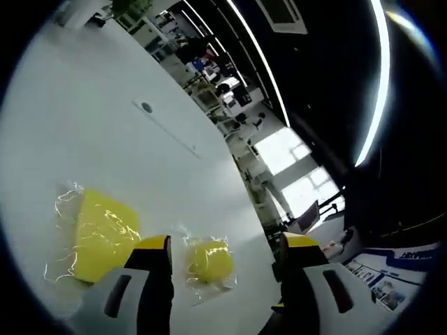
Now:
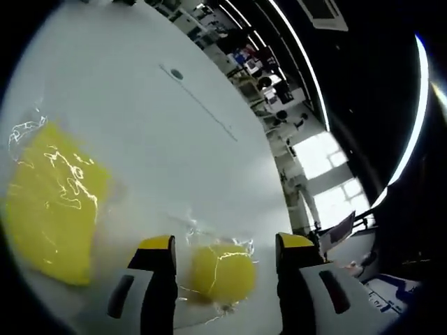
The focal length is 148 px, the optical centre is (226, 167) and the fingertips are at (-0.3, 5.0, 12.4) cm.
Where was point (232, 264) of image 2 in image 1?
[218, 257]
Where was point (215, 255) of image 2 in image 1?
[204, 249]
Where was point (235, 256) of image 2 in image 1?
[219, 250]
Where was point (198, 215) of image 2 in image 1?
[186, 224]
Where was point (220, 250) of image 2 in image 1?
[204, 246]
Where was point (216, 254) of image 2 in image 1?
[205, 248]
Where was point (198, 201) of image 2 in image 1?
[183, 214]
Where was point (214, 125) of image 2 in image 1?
[182, 151]
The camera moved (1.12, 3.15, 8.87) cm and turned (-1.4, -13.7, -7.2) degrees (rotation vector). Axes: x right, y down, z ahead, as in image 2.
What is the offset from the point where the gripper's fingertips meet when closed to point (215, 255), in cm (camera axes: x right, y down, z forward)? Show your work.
Match in image 1: (204, 249)
Lens distortion: too large to triangulate
Depth ≈ 13.2 cm
Right of the camera ≈ -1.1 cm
Down from the camera ≈ 9.0 cm
Offset = (right, down, depth) - fingertips = (-1.1, 9.0, 13.2) - (-0.3, 5.0, 12.4) = (-0.8, 4.0, 0.8) cm
Between the fingers? no
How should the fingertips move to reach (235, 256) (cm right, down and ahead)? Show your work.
Match in image 1: (219, 250)
Lens distortion: too large to triangulate
Depth ≈ 14.7 cm
Right of the camera ≈ 1.0 cm
Down from the camera ≈ 10.2 cm
Offset = (right, down, depth) - fingertips = (1.0, 10.2, 14.7) - (-0.3, 5.0, 12.4) = (1.3, 5.2, 2.3) cm
Between the fingers? no
